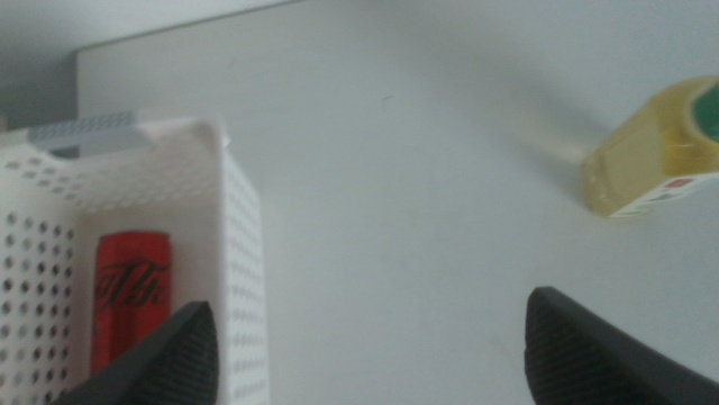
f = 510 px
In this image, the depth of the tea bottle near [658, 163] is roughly 31 cm.
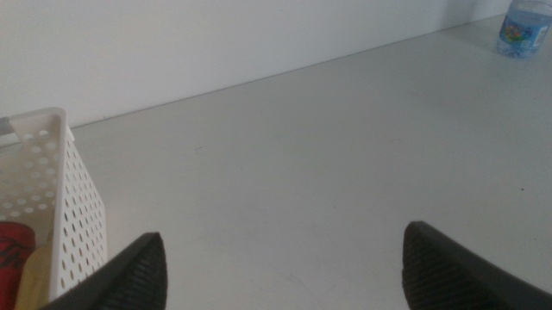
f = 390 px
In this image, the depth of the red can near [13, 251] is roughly 38 cm.
